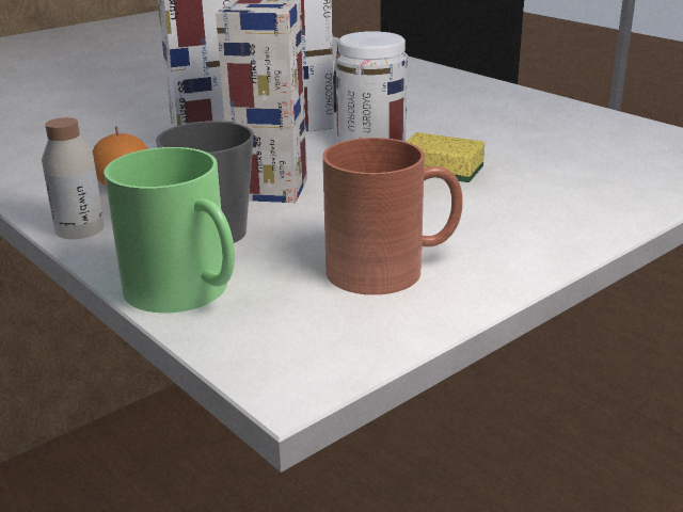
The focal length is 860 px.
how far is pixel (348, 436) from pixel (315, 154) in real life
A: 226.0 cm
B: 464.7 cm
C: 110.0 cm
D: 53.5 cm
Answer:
C: 110.0 cm
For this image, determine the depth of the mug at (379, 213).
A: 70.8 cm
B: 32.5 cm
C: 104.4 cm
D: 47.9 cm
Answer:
A: 70.8 cm
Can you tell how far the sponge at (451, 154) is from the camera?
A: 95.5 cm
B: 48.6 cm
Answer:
A: 95.5 cm
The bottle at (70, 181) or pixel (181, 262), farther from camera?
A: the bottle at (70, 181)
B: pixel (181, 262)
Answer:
A: the bottle at (70, 181)
